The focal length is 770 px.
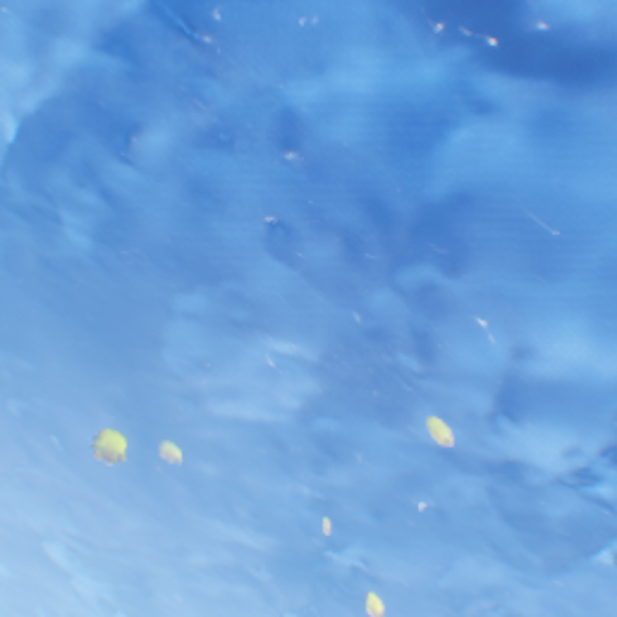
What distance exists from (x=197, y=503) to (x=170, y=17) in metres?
15.0

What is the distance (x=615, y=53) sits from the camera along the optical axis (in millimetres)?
8504

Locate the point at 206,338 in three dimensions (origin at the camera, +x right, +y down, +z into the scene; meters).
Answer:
(-2.13, 0.56, 15.85)

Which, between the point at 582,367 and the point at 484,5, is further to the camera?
the point at 582,367

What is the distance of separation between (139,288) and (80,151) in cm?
331

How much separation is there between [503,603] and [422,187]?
12.1m

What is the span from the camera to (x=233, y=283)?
1420 centimetres

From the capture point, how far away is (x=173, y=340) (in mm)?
16437

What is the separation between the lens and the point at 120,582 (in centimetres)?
3017

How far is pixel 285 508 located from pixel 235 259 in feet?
28.3

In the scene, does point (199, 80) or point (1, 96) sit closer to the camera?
point (199, 80)

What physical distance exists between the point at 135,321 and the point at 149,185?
423cm

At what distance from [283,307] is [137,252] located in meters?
3.10

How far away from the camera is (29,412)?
876 inches

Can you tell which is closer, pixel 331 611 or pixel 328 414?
pixel 328 414

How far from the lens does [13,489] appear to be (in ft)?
90.8

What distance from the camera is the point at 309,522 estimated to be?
1991 cm

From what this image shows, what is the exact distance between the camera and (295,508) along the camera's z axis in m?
19.7

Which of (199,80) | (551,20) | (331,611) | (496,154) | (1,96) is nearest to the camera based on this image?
(551,20)

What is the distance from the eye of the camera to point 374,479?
17151mm

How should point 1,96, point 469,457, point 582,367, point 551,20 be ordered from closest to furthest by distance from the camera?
point 551,20, point 582,367, point 1,96, point 469,457

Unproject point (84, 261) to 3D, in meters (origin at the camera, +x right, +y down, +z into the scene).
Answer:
(-4.65, -1.01, 15.65)

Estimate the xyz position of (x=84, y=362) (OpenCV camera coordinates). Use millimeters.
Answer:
(-5513, 1255, 18731)
